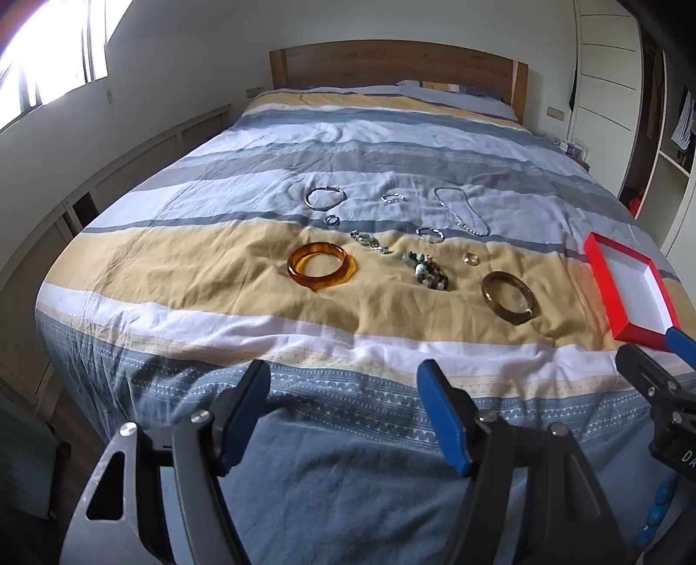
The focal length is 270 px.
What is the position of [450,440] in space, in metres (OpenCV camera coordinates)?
(0.034, 0.047, 0.072)

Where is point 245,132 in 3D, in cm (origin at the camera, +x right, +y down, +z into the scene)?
(-42.5, -68.7, 93.9)

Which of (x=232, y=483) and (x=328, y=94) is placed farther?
(x=328, y=94)

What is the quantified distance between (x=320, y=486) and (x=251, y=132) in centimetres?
117.6

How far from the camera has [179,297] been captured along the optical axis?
0.294 meters

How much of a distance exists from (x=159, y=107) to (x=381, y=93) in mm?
1359

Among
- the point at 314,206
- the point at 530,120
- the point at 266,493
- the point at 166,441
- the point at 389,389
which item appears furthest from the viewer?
the point at 530,120

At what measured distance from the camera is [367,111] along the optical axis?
1052 mm

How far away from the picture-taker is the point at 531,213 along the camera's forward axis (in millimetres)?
402

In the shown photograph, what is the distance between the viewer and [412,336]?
0.827 ft

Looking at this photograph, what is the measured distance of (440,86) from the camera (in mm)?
1290

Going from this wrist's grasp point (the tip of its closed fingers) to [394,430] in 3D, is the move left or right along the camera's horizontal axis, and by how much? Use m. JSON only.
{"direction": "right", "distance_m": 0.037}

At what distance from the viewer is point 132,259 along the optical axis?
36.2cm

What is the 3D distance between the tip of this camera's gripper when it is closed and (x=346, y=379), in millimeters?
81

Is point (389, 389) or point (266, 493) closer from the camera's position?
point (266, 493)

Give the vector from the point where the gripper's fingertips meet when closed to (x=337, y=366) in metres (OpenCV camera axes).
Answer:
(-0.006, 0.026, 0.084)

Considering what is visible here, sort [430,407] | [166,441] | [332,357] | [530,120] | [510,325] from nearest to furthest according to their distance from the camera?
[166,441] → [430,407] → [332,357] → [510,325] → [530,120]

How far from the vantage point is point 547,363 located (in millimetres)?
213

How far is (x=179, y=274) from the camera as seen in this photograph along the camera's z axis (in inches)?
12.69

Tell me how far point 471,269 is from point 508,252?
0.081 metres

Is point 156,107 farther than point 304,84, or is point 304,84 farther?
point 304,84

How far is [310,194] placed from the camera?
1.481 ft

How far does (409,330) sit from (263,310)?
151 millimetres

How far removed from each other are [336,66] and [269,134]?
114.5 cm

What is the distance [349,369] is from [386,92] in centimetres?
163.2

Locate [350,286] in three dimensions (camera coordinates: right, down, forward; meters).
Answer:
(0.006, -0.007, 0.285)

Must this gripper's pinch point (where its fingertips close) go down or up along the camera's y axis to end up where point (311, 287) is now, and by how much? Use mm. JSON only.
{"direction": "up", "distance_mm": 40}
